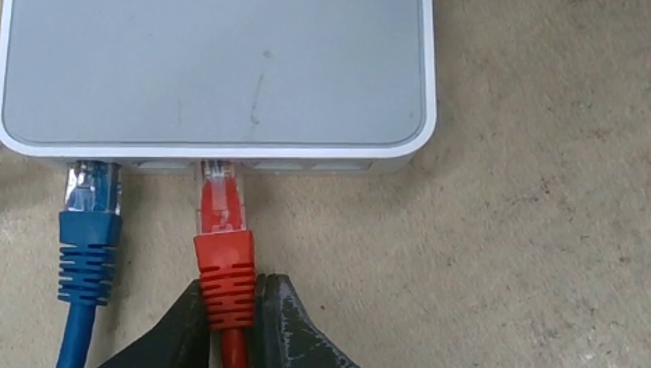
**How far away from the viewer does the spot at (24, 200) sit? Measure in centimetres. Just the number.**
15.2

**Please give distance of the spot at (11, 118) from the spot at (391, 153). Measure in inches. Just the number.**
3.5

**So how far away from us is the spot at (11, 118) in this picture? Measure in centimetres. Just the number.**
13.4

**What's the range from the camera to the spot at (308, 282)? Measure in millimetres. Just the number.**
153

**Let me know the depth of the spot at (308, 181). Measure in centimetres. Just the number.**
15.7

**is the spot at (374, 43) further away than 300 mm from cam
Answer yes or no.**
no

